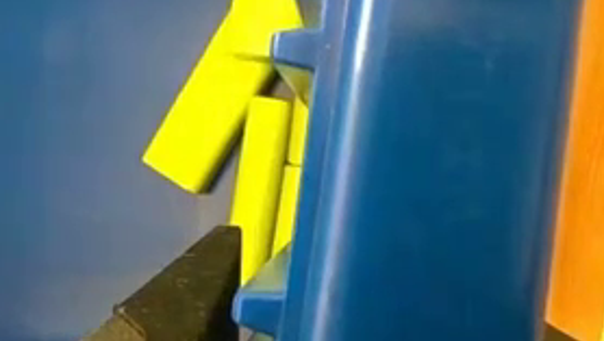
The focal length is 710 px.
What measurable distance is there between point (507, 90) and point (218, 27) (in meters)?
0.234

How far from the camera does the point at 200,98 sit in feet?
0.859

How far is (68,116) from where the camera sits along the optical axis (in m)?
0.291

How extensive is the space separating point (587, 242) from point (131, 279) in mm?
171

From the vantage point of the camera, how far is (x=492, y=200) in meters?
0.059

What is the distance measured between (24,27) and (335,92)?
0.271m

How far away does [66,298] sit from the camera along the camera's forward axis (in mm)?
289

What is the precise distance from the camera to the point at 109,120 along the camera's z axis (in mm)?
288

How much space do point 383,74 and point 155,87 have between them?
0.778 ft

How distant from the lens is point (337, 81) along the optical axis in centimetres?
6.2

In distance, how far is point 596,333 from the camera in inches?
8.10

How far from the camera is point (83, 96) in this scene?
0.951 feet

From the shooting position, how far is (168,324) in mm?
70

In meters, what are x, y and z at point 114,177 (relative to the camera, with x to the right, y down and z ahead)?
(-0.078, 0.003, 0.286)

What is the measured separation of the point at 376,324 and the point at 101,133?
24.8cm

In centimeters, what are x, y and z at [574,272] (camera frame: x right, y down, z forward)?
(7.7, 2.9, 20.7)

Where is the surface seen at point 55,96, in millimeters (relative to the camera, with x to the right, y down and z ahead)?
(-106, -32, 292)
